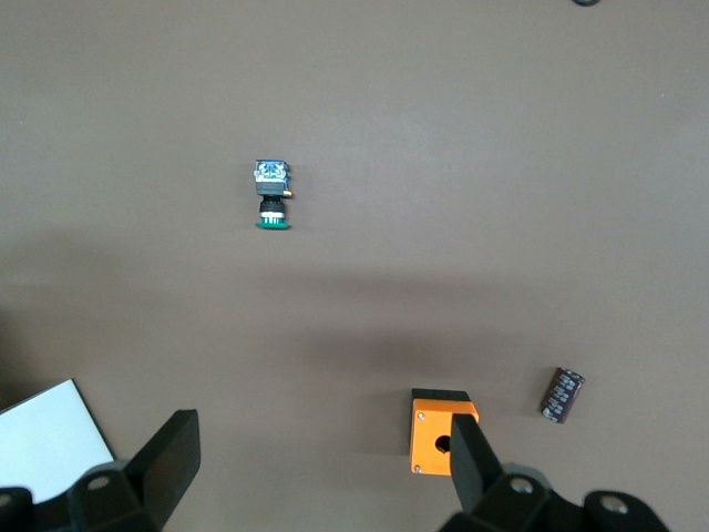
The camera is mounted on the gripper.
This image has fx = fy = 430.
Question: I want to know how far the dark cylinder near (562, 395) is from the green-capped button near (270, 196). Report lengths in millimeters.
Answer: 420mm.

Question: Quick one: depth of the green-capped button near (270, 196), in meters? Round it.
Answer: 0.50m.

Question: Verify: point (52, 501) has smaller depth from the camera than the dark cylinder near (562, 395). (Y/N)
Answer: Y.

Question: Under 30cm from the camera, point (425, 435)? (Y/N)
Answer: N.

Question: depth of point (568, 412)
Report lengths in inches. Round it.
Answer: 20in.

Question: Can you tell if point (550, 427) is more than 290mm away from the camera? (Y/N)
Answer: Y.

